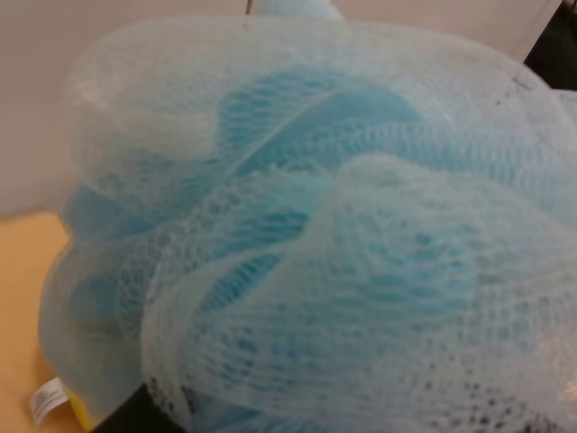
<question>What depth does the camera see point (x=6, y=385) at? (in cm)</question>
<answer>Looks like 42.0 cm.</answer>
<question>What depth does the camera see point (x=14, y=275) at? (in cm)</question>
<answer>Looks like 48.6 cm.</answer>
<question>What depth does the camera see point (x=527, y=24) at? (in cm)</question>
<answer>Looks like 96.9 cm.</answer>
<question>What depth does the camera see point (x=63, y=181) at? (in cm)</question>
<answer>Looks like 56.1 cm.</answer>
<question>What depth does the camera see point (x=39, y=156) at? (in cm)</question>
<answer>Looks like 52.3 cm.</answer>
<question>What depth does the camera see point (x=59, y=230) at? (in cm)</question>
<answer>Looks like 53.3 cm.</answer>
